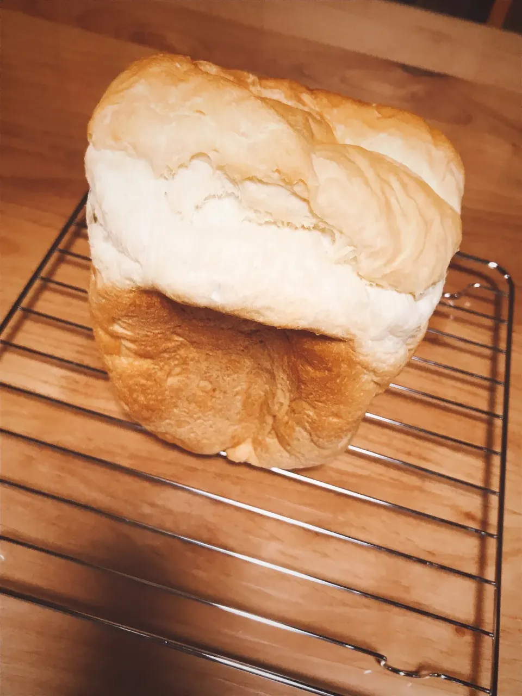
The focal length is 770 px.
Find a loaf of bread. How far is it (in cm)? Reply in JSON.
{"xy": [261, 255], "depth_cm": 32.0}
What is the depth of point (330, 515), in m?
0.445
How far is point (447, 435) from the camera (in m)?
0.479
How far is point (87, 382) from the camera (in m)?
0.467
